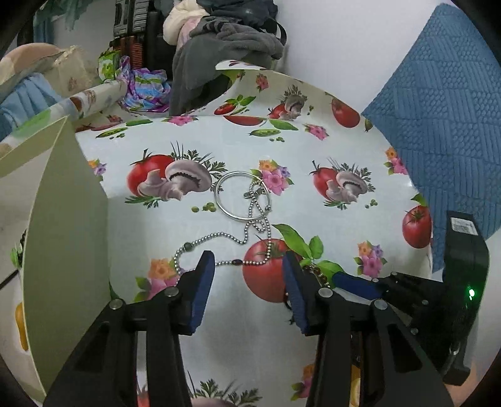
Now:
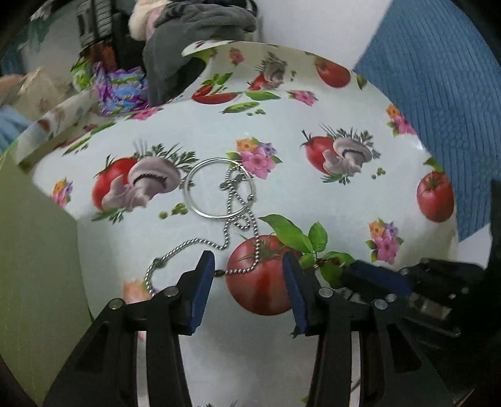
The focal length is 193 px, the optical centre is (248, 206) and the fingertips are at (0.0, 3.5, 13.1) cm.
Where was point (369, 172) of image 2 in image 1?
[363, 202]
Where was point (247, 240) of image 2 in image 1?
[261, 240]
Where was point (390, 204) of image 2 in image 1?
[378, 230]
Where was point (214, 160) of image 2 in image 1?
[240, 173]
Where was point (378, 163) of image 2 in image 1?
[372, 195]
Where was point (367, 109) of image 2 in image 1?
[369, 149]
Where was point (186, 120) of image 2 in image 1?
[218, 134]
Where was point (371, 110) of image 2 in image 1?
[373, 150]
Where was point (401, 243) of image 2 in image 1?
[384, 263]
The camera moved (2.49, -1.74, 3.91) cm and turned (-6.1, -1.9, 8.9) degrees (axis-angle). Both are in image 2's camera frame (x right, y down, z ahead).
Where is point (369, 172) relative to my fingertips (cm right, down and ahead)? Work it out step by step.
Match in image 1: (363, 202)
Lens distortion: too large to triangulate
Depth by eye ≈ 20.5 cm
Right of the camera ≈ 15.1 cm
Down from the camera ≈ -4.3 cm
From the fingertips = (right, down, depth) - fingertips = (15.1, -4.3, 20.5) - (0.0, 3.5, 13.1) = (15.1, -7.8, 7.4) cm
Would closing now pinch that exact spot? no
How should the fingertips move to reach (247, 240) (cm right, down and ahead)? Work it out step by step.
Match in image 1: (261, 240)
Lens distortion: small
With the camera's turn undone = (261, 240) rotated by (6.1, 1.9, -8.9) degrees = (271, 216)
Shift in x = 271 - 247 = 24 px
Pixels from centre = 271 - 248 = 23 px
Depth = (focal length · move right - pixels from centre · move ahead) / shift = (193 · 2.49 - 23 · 3.91) / 24 = (480.57 - 89.93) / 24 = 390.64 / 24 = 16.3 cm
Right of the camera = (x - centre x) · depth / focal length = (247 - 248) · 16.3 / 193 = -0.1 cm
Down from the camera = (y - centre y) · depth / focal length = (240 - 206) · 16.3 / 193 = 2.9 cm
From the fingertips = (right, down, depth) - fingertips = (-0.1, 2.9, 16.3) - (0.0, 3.5, 13.1) = (-0.1, -0.6, 3.2) cm
Would closing now pinch that exact spot? no
